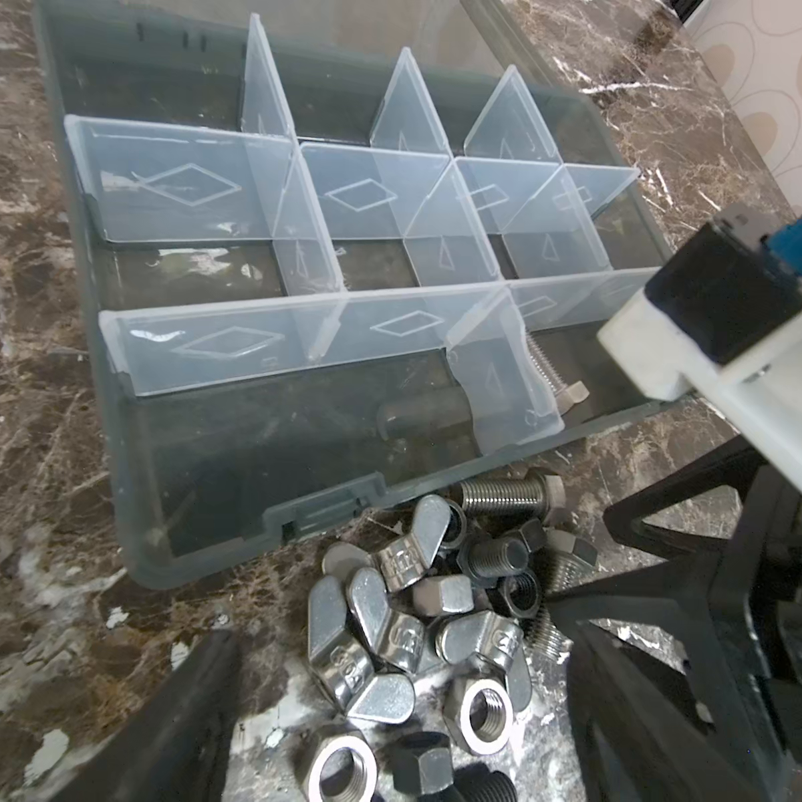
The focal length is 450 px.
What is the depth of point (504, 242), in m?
0.282
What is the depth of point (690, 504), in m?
0.276
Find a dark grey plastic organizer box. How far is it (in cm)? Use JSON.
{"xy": [404, 269], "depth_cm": 24.5}
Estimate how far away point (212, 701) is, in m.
0.082
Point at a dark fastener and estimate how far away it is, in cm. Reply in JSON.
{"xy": [422, 750], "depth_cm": 15.3}
